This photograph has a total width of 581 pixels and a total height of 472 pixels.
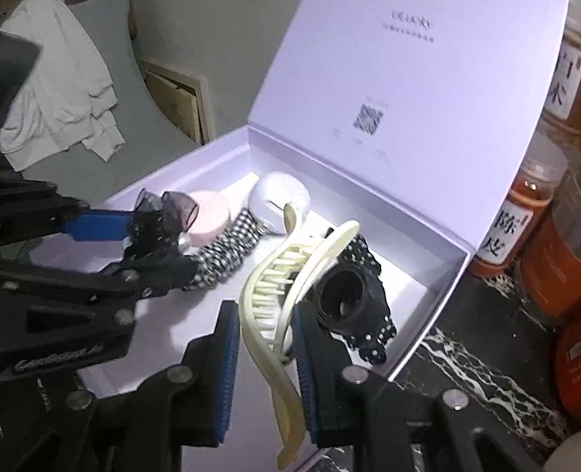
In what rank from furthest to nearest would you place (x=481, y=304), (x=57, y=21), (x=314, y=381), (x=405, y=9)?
1. (x=57, y=21)
2. (x=481, y=304)
3. (x=405, y=9)
4. (x=314, y=381)

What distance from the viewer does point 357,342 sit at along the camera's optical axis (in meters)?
0.200

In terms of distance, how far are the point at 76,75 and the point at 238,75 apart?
414 millimetres

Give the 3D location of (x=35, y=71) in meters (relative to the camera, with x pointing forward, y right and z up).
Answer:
(0.535, -0.587, 0.383)

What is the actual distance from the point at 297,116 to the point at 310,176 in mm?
51

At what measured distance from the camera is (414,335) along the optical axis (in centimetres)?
18.4

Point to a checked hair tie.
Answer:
(224, 256)

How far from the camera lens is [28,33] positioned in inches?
19.39

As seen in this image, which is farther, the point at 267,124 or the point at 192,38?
the point at 192,38

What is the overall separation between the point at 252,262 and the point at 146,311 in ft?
0.299

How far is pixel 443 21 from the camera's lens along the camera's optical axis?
187 mm

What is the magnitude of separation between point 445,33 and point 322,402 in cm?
24.0

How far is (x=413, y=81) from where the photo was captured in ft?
0.677

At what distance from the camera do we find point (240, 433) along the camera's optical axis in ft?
0.575

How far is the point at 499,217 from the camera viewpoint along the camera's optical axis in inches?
8.18

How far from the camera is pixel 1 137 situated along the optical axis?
51.7 cm

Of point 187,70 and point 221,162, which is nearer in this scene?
point 221,162

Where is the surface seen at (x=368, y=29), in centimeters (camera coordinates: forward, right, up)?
(22.1, 6.4, 16.0)

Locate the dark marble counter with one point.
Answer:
(473, 368)
